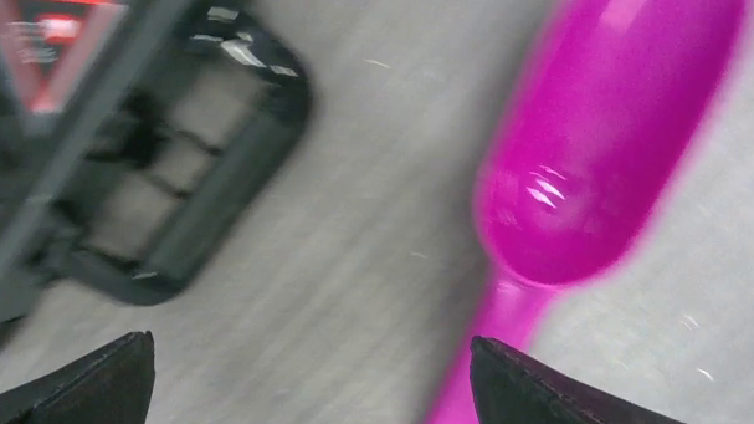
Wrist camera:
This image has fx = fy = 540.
How far to the left or right of where the gripper is pointing is the magenta scoop? Use metres. Return JSON. Positive means right. Answer: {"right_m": 0.111}
So how far away from us is the magenta scoop in this picture? Use metres. Return JSON. Answer: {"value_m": 0.182}
